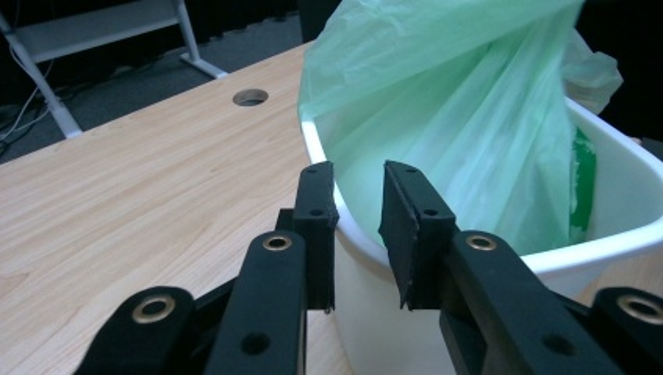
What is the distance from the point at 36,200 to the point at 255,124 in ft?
0.775

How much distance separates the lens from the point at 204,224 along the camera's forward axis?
0.309 metres

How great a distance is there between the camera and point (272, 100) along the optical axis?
1.533ft

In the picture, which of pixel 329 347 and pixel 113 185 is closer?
pixel 329 347

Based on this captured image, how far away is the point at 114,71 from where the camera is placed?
1936 mm

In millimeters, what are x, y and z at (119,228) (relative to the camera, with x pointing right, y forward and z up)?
(-193, 306, -37)

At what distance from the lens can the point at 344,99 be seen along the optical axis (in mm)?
181

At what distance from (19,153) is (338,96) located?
5.996ft

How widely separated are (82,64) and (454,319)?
2.304 metres

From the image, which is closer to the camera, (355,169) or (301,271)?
(301,271)

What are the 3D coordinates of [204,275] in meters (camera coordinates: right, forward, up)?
(-0.102, 0.271, -0.070)

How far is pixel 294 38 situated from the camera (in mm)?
2266

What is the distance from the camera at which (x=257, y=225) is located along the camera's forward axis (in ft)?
1.009

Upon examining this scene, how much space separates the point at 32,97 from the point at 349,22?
82.49 inches

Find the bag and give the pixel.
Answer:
(455, 117)

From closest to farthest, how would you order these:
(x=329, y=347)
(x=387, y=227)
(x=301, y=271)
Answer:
(x=301, y=271) → (x=387, y=227) → (x=329, y=347)

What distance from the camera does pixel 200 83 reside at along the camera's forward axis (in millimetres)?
1871

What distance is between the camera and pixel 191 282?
0.267 m
